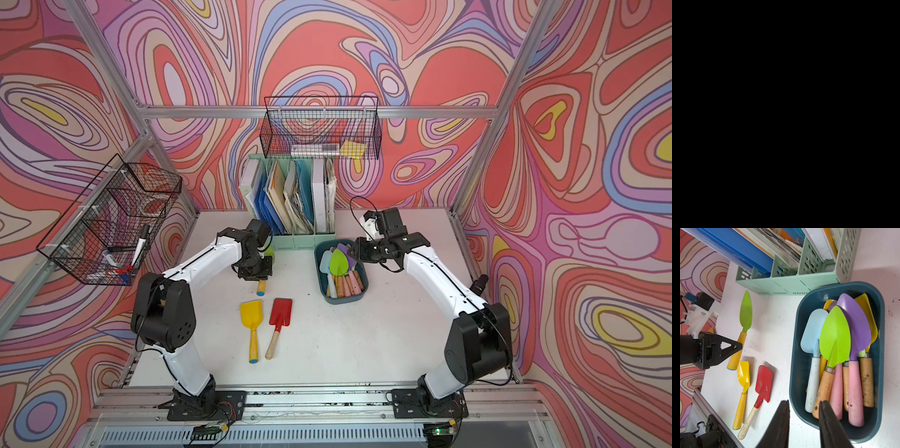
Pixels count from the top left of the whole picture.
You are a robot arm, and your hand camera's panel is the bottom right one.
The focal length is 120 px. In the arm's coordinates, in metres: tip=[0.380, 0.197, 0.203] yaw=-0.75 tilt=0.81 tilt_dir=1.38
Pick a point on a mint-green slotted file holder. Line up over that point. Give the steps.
Mint-green slotted file holder: at (789, 283)
Going straight down, the gripper lands at: (848, 383)
Gap right in the picture ≈ -0.117 m
Gap up in the picture ≈ 0.207 m
Picture right, in the arm's axes = (cos(yaw), sin(yaw)) = (cos(-0.75), sin(-0.75)) = (0.732, -0.682)
Picture up, in the arm's axes = (-sin(yaw), cos(yaw)) = (0.682, 0.732)
Move = gap right * picture right + gap up * picture up = -0.117 * (0.732, -0.682) + 0.207 * (0.682, 0.732) = (0.056, 0.231) m
New position = tip + move = (0.380, 0.197) + (0.056, 0.231) = (0.436, 0.428) m
Length of the move = sqrt(0.056^2 + 0.231^2) = 0.238 m
Already lined up (within 0.02 m)? 0.238 >= 0.02, so no
